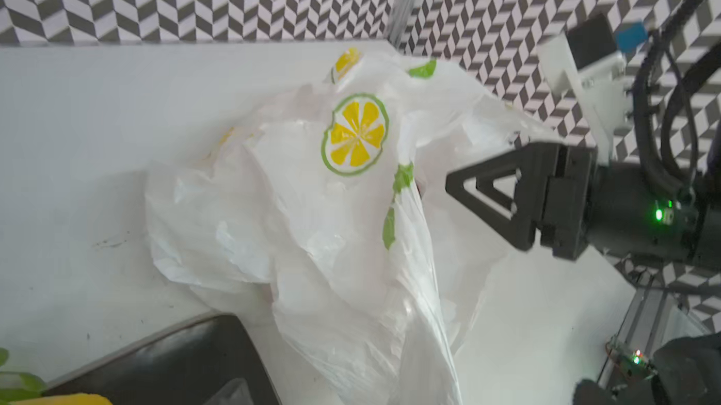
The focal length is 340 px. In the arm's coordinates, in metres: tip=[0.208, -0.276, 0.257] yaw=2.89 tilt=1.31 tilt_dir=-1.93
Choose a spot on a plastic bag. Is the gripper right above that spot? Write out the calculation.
Plastic bag: at (355, 193)
Going straight down, the gripper lands: below the image
Offset right in the image: about -0.001 m
Offset up in the image: about 0.147 m
Image right, in the arm's axes = (cos(yaw), sin(yaw)) = (cos(2.89), sin(2.89)) = (-0.969, 0.249)
Image up, in the arm's axes = (-sin(yaw), cos(yaw)) = (-0.249, -0.969)
Move = offset right * image right + offset up * image up = -0.001 * (-0.969, 0.249) + 0.147 * (-0.249, -0.969) = (-0.036, -0.143) m
Target = tip + move = (0.208, -0.276) + (-0.036, -0.143) = (0.172, -0.419) m
Length of the move = sqrt((-0.036)^2 + (-0.143)^2) = 0.147 m
Lined up (within 0.02 m)? 0.147 >= 0.02, so no
